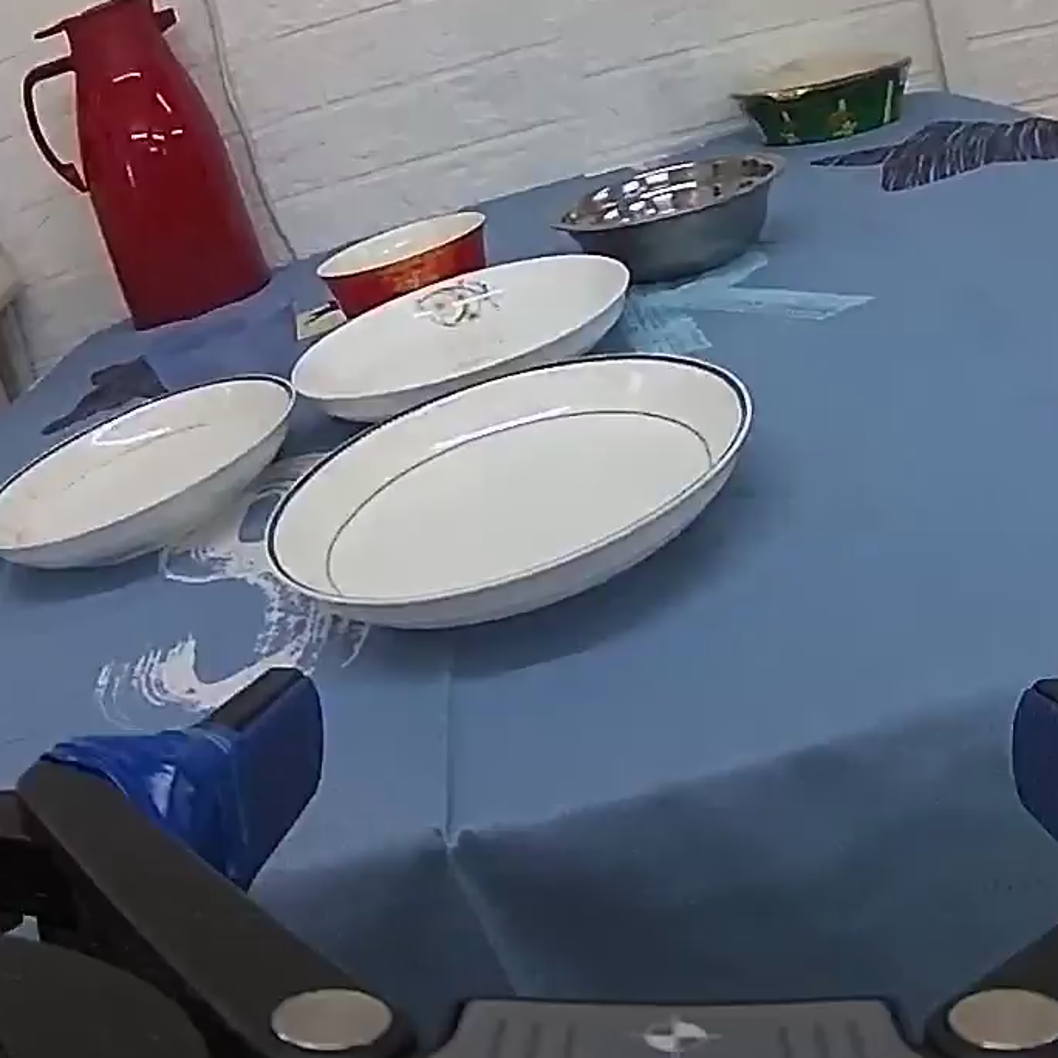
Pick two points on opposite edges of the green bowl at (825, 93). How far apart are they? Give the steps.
Real span ≈ 14.4 cm
Opposite edges: (739, 109), (904, 92)
Apparent span = √((904 − 739)² + (109 − 92)²) = 166 px
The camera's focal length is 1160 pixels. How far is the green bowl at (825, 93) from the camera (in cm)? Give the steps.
Distance from the camera = focal length × real span ÷ apparent span = 1160 × 14.4 ÷ 166 = 100.6 cm
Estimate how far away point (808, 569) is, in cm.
34.6
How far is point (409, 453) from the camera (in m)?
0.465
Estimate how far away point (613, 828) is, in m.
0.268
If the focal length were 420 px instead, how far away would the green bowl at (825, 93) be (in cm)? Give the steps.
Distance from the camera = focal length × real span ÷ apparent span = 420 × 14.4 ÷ 166 = 36.4 cm
